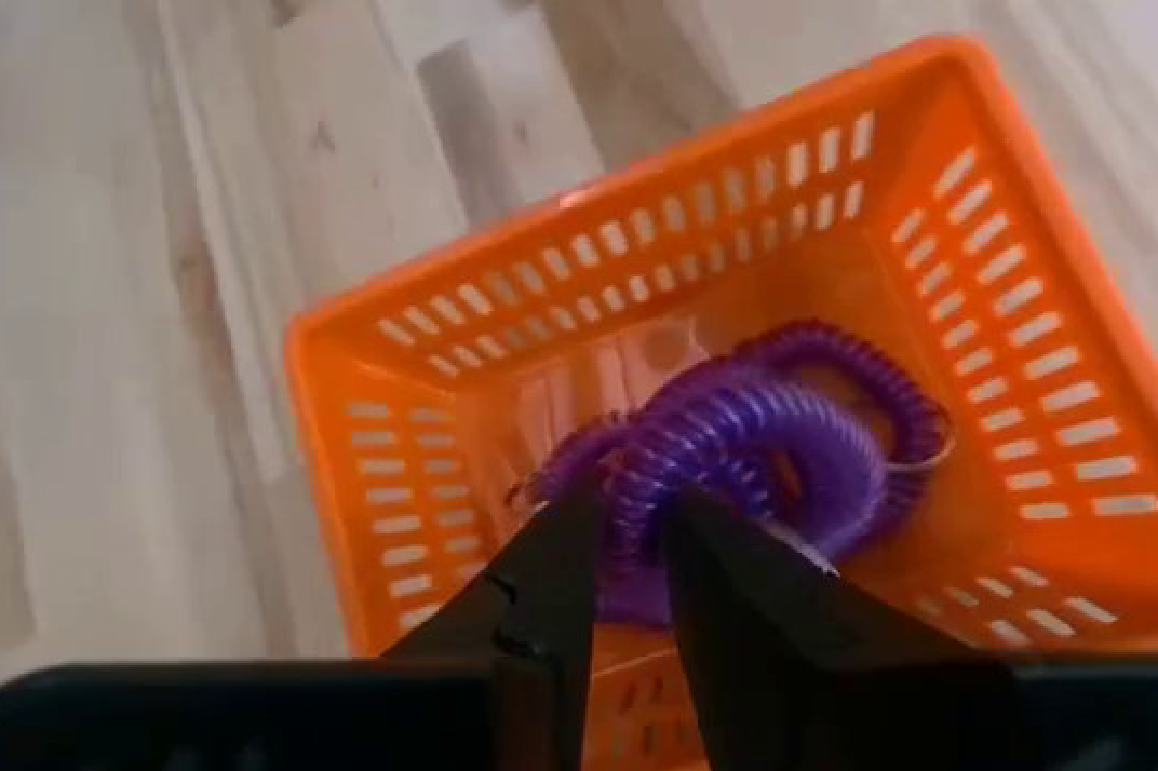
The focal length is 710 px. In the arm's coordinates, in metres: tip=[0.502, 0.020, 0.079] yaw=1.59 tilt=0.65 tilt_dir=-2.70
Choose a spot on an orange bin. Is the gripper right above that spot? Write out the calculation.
Orange bin: at (994, 281)
Going straight down, the gripper lands at: (698, 528)
Offset right in the image ≈ 0.066 m
Offset up in the image ≈ 0.048 m
Image right, in the arm's axes = (cos(yaw), sin(yaw)) = (cos(1.59), sin(1.59)) = (-0.019, 1.000)
Image up, in the arm's axes = (-sin(yaw), cos(yaw)) = (-1.000, -0.019)
Move = offset right * image right + offset up * image up = 0.066 * (-0.019, 1.000) + 0.048 * (-1.000, -0.019) = (-0.049, 0.065) m
Goal = tip + move = (0.502, 0.020) + (-0.049, 0.065) = (0.453, 0.085) m
Distance to move = sqrt((-0.049)^2 + 0.065^2) = 0.081 m
Lined up (within 0.02 m)? 0.081 >= 0.02, so no
